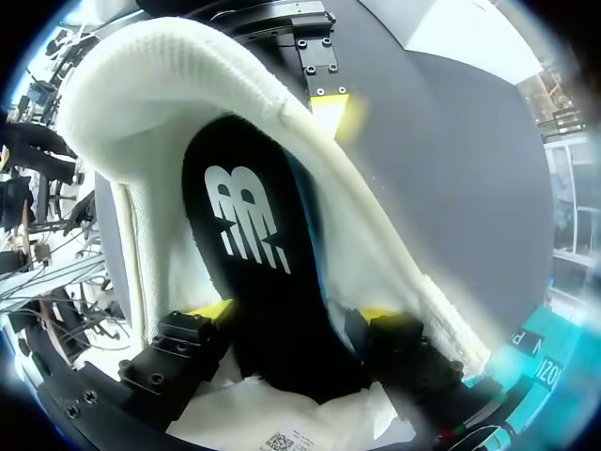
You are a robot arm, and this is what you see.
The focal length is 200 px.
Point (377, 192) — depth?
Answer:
123 millimetres
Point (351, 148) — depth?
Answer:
121 millimetres
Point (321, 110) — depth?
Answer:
85 millimetres
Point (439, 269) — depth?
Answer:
125 millimetres
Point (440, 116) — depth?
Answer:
113 millimetres
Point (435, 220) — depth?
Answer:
122 millimetres
